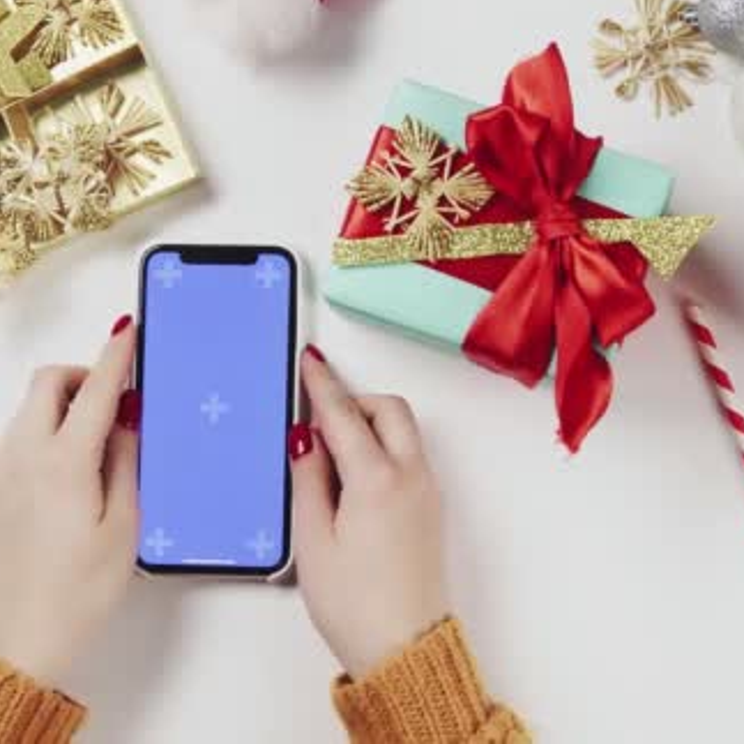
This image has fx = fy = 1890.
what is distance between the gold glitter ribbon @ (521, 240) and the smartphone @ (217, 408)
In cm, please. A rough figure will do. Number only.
16
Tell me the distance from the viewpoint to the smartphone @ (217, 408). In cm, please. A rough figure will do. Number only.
85
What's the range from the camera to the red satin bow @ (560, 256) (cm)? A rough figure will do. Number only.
80
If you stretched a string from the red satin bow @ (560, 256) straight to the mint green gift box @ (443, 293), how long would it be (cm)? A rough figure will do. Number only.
5
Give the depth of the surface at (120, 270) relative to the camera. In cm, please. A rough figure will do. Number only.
87
